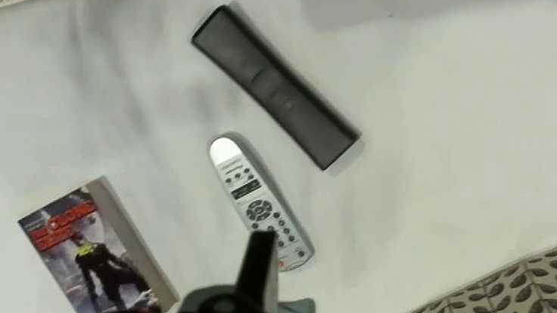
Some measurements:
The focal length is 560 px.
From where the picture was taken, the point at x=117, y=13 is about 614mm away.
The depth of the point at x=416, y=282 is 595mm.
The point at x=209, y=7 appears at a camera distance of 589mm.
